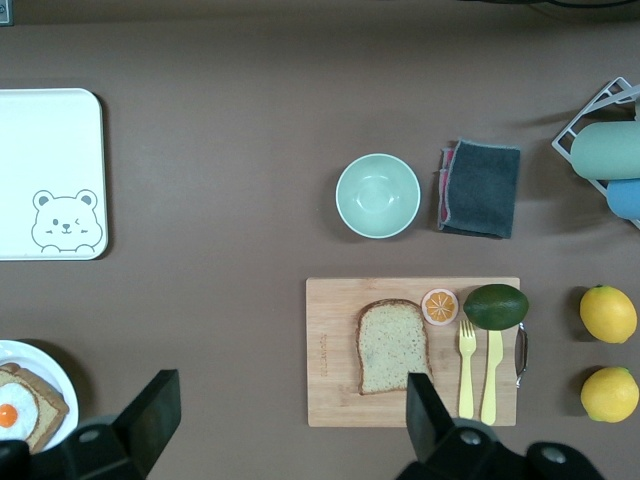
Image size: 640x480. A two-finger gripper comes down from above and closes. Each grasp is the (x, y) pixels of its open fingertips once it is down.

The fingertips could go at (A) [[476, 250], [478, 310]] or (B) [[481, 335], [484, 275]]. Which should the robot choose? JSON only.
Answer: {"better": "B", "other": "finger_hits_object"}

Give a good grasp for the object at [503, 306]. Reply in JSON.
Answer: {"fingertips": [[491, 277], [494, 332]]}

